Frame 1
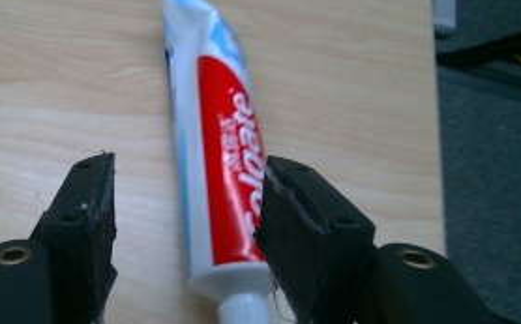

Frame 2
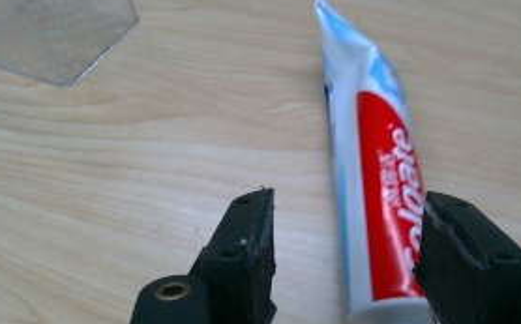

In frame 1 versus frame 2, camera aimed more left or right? Right.
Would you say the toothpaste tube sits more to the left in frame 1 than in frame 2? Yes.
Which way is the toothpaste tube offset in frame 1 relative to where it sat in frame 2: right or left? Left.
